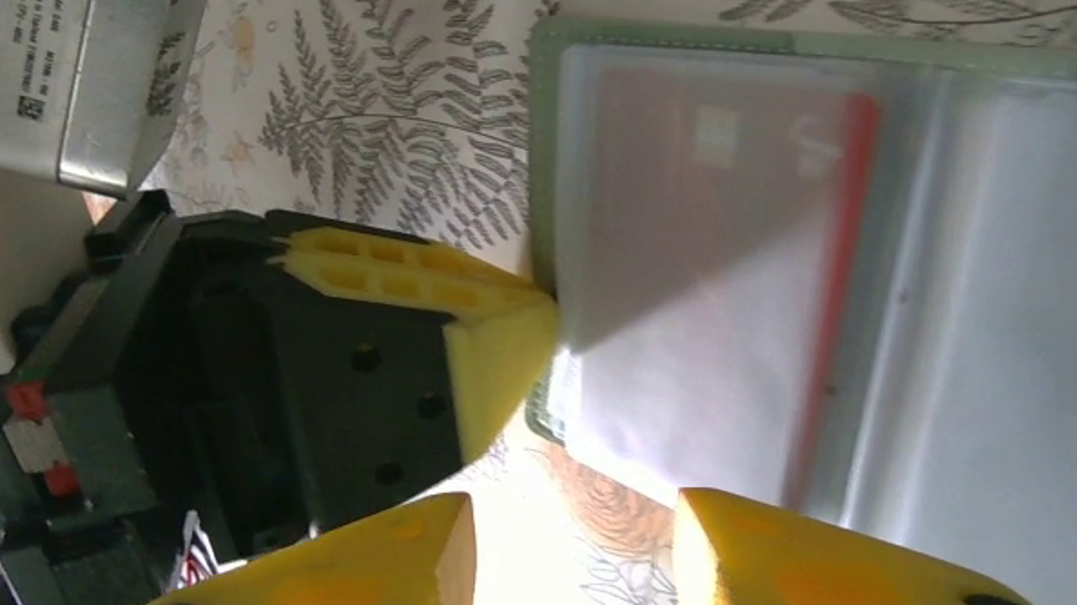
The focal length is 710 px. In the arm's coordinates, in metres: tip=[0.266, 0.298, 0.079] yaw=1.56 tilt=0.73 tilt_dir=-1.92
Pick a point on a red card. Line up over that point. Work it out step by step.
Red card: pixel (849, 256)
Where the gripper would land: (764, 390)
Gap right in the image ≈ 0.015 m
Gap up in the image ≈ 0.028 m
Image right, in the arm's axes = (cos(yaw), sin(yaw)) = (cos(1.56), sin(1.56)) = (0.011, 1.000)
Image up, in the arm's axes = (-sin(yaw), cos(yaw)) = (-1.000, 0.011)
Move = gap right · image right + gap up · image up = 0.015 · (0.011, 1.000) + 0.028 · (-1.000, 0.011) = (-0.028, 0.015) m
Goal = tip + move = (0.266, 0.298) + (-0.028, 0.015) = (0.238, 0.313) m
Distance to move = √((-0.028)² + 0.015²) = 0.032 m
Already lined up (within 0.02 m)? 0.032 ≥ 0.02, so no
